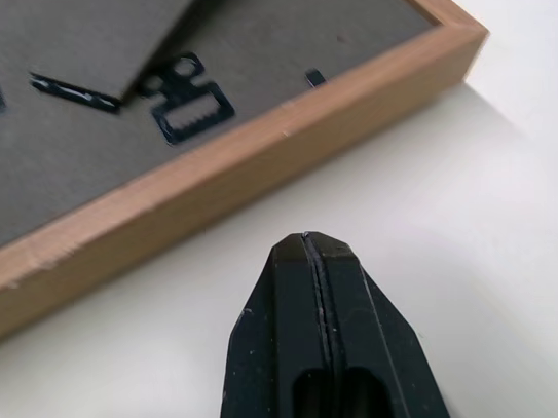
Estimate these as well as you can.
which of the spot at pixel (340, 318) and the spot at pixel (138, 275) does the camera see from farther away -> the spot at pixel (138, 275)
